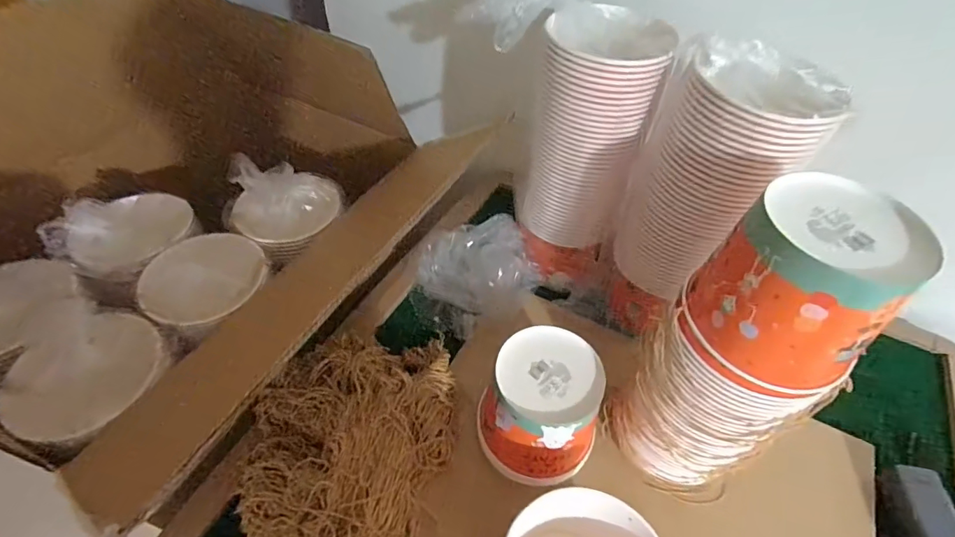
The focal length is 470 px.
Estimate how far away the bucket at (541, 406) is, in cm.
60.4
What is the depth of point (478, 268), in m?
0.74
